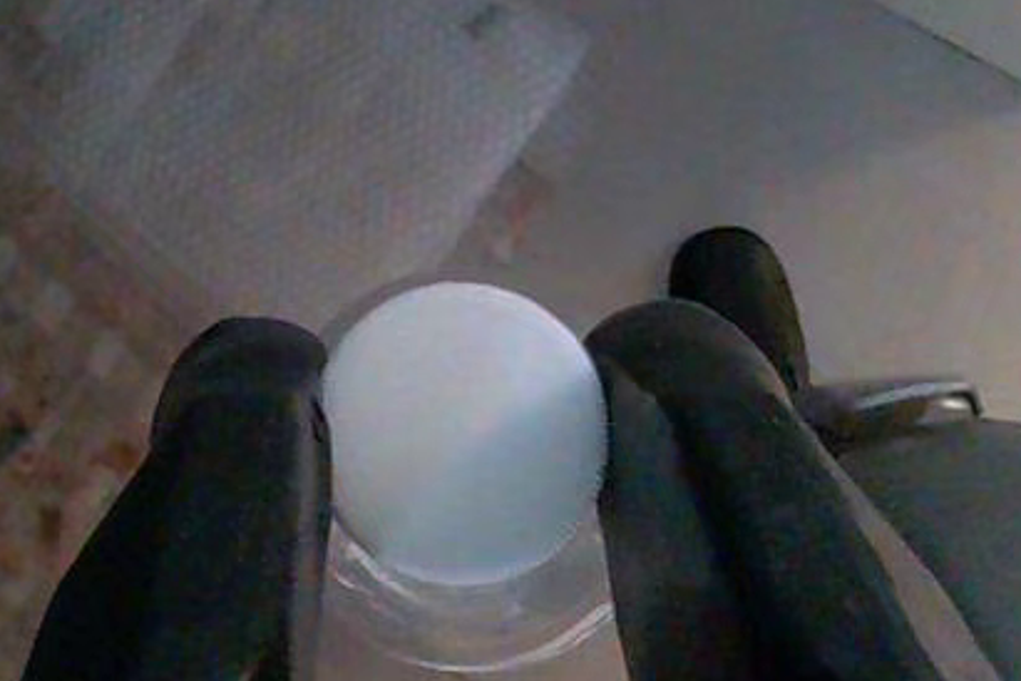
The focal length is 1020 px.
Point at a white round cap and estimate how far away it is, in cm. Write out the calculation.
Pixel: (463, 401)
Endpoints: (464, 284), (464, 582)
Size in pixels = 582 - 284 = 298 px
Real size ≈ 2.8 cm
Depth = focal length * real size / size in pixels = 1020 * 2.8 / 298 = 9.6 cm
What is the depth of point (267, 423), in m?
0.079
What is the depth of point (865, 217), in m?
0.569
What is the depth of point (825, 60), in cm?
56.8
